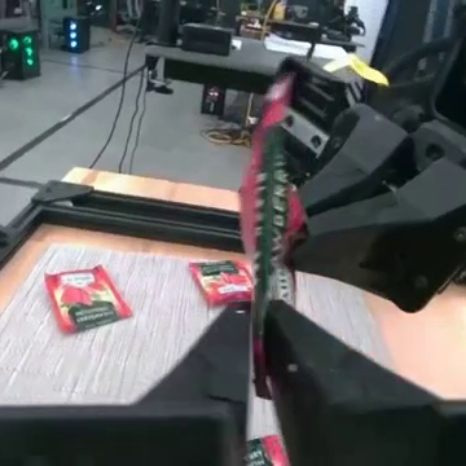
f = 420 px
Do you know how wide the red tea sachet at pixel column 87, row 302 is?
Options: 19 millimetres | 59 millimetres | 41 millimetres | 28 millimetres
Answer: 59 millimetres
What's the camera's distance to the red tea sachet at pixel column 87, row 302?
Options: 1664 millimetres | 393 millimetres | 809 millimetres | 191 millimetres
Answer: 393 millimetres
